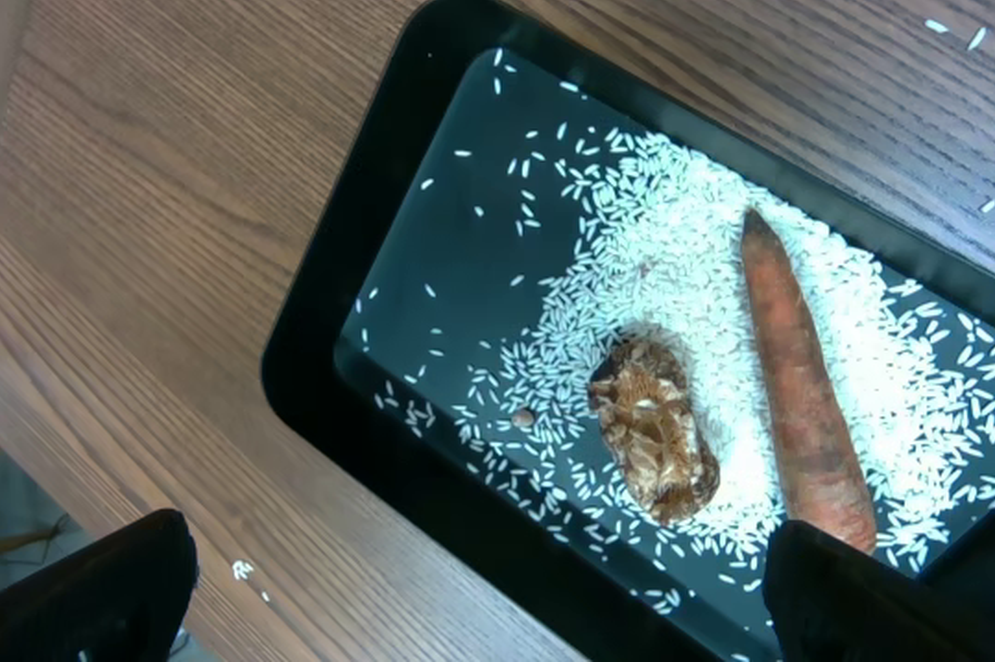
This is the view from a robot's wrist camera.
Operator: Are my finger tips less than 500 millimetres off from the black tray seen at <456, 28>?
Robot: Yep.
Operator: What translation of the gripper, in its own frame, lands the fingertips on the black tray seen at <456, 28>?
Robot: 9 millimetres left, then 76 millimetres up, then 174 millimetres forward.
